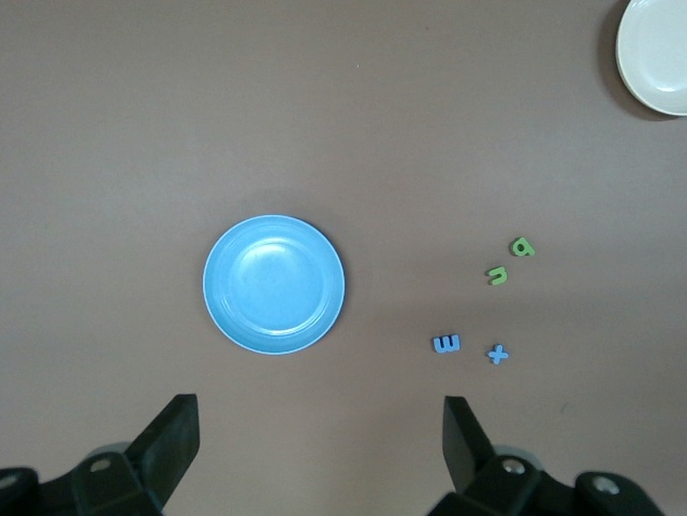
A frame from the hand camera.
Operator: Report the depth value at the spot at pixel column 397, row 285.
Robot: I'd estimate 61.6 cm.
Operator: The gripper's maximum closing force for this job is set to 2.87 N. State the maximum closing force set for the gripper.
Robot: 2.87 N
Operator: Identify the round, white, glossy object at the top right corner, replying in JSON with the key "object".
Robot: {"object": "plate"}
Operator: How far does the spot at pixel column 17, row 241 sit from the blue plate at pixel column 274, row 284?
Robot: About 37.4 cm.
Operator: What depth does the camera see the spot at pixel column 17, row 241 at?
Robot: Roughly 59.3 cm.
Operator: How far does the camera sit from the blue plate at pixel column 274, row 284?
Robot: About 60.5 cm.
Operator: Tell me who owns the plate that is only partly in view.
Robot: Can't tell from the photo.
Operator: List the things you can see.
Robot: There is a blue plate, part of a white plate, two small green pieces and two small blue pieces shaped like characters, and two black gripper fingers.
